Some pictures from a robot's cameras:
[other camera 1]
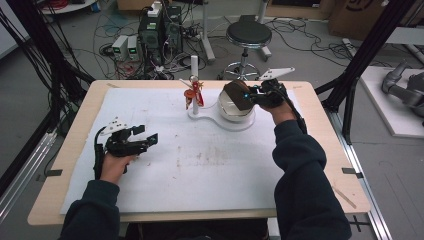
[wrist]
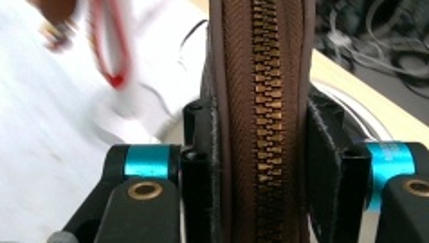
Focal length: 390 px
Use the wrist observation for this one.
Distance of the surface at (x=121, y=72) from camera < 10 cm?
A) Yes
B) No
B
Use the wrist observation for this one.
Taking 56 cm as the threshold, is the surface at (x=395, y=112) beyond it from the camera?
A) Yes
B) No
B
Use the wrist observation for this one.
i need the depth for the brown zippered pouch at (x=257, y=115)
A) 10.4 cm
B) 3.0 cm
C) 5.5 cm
A
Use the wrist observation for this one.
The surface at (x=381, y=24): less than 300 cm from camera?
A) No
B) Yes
B
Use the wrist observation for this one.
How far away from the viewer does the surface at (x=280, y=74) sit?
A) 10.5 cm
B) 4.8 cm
A
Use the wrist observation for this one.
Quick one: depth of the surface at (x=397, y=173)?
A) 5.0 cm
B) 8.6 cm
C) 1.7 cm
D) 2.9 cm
B
